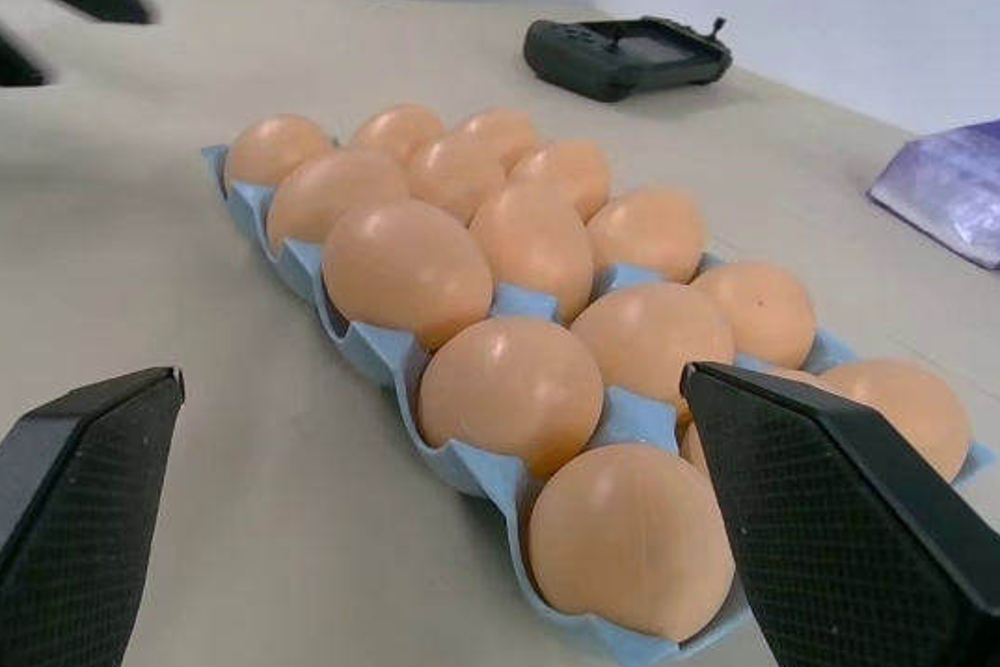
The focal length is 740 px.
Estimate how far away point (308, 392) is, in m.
0.226
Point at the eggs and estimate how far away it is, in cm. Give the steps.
Position in the image: (513, 394)
Edges: (428, 363), (599, 417)
Span in the image = sqrt((599 - 428)^2 + (417 - 363)^2) = 179 px
Actual span ≈ 4.4 cm
Depth = focal length * actual span / span in the image = 740 * 4.4 / 179 = 18.2 cm
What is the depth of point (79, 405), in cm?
8.0
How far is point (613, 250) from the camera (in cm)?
26.0
